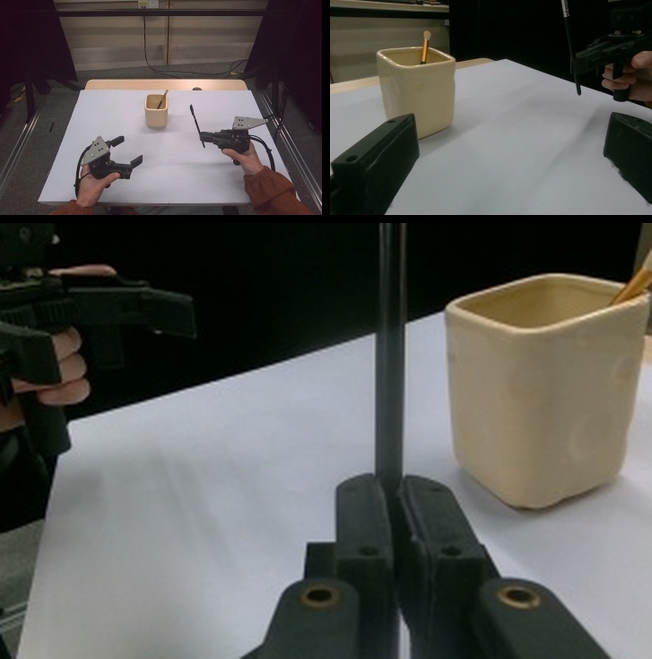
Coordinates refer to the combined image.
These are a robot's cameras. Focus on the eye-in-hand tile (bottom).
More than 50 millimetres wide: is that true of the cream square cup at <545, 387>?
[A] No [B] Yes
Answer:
B
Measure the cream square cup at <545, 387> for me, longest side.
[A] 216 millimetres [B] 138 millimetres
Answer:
B
